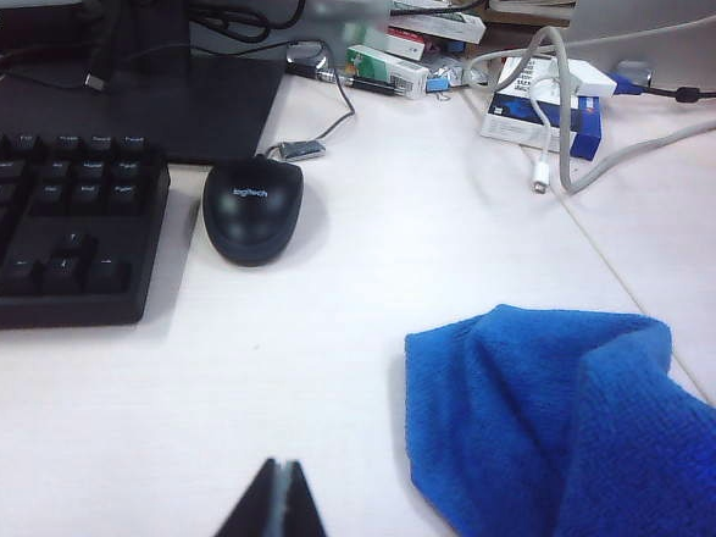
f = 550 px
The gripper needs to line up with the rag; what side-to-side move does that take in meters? Right by 0.097 m
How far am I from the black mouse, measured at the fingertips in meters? 0.239 m
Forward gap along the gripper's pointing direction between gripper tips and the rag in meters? 0.097 m
